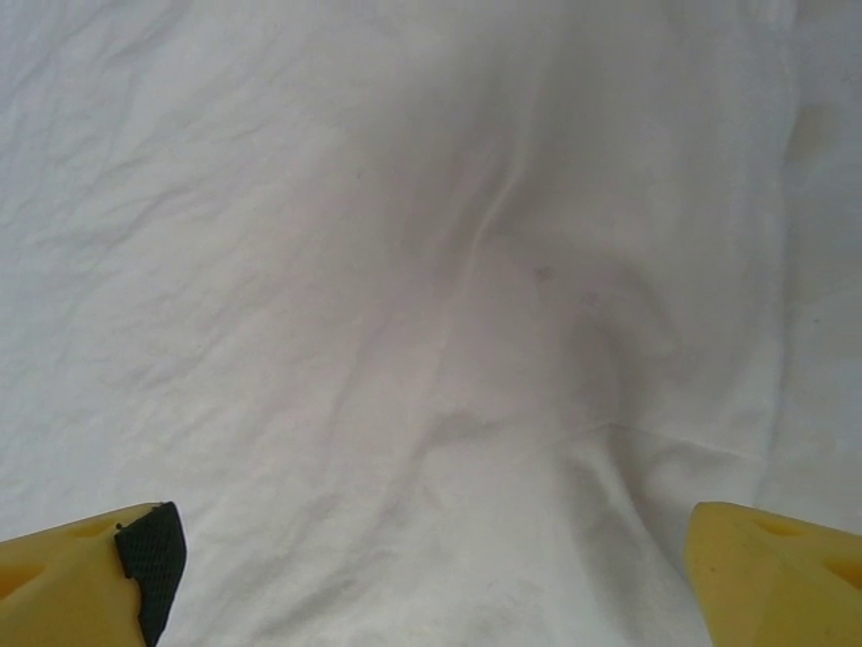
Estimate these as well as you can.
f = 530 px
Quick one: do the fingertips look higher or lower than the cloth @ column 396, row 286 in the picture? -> lower
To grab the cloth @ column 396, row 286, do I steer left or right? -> left
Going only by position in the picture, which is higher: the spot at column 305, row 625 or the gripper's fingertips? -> the gripper's fingertips
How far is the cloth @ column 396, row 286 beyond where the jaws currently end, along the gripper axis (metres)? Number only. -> 0.122
